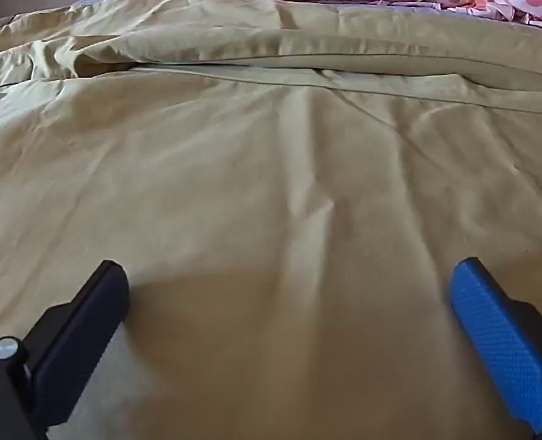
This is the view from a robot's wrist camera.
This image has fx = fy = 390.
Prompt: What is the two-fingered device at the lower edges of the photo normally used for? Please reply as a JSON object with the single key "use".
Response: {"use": "grasping and holding objects"}

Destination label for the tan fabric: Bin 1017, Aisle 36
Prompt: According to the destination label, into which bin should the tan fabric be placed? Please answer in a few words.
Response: Bin 1017

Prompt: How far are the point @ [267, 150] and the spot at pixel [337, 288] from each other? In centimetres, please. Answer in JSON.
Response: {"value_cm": 7.6}

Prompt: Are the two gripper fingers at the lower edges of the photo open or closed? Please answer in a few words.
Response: Open, with space between them

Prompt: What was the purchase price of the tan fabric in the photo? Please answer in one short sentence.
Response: The price of the tan fabric cannot be determined from the photo.

